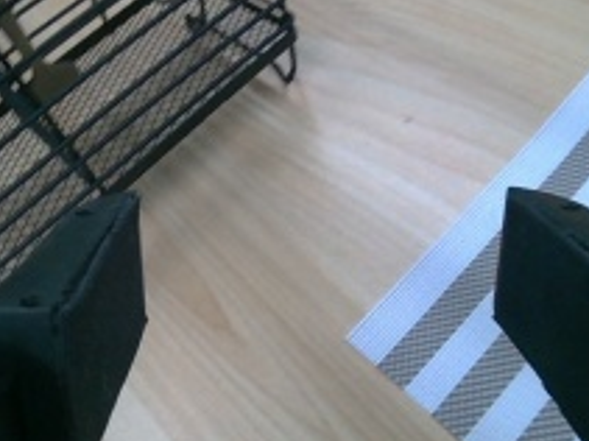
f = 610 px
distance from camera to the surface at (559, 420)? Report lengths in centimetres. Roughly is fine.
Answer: It's about 19cm away.
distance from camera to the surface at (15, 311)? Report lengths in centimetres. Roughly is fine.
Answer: It's about 6cm away.
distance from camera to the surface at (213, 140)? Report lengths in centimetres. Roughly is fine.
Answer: It's about 26cm away.
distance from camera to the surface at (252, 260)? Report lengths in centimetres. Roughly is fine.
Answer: It's about 23cm away.
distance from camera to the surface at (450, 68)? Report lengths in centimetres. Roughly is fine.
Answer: It's about 26cm away.
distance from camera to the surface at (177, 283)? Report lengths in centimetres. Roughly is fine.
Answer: It's about 23cm away.
